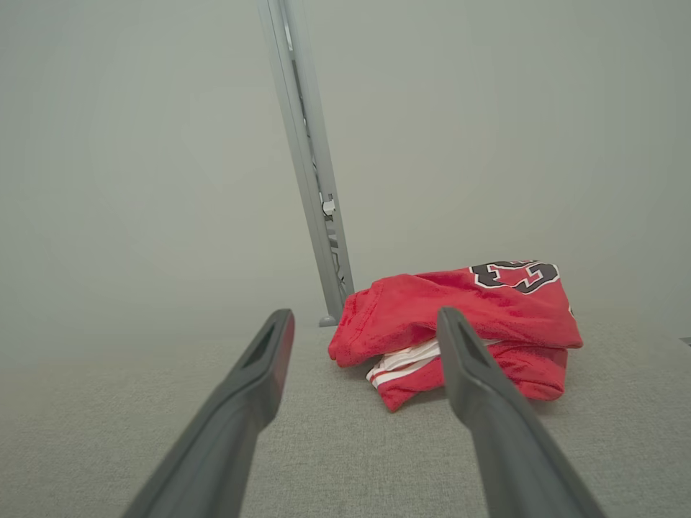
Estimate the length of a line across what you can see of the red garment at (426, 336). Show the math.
Real span: about 21.7 cm
Opposite edges: (330, 344), (576, 326)
Span in the image = sqrt((576 - 330)^2 + (344 - 326)^2) = 247 px
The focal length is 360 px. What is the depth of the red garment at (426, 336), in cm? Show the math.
Depth = focal length * real span / span in the image = 360 * 21.7 / 247 = 31.6 cm
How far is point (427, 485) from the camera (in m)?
0.24
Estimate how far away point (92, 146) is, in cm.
68.5
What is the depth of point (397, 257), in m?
0.76
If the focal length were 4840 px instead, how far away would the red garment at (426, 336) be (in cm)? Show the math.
Depth = focal length * real span / span in the image = 4840 * 21.7 / 247 = 425.2 cm
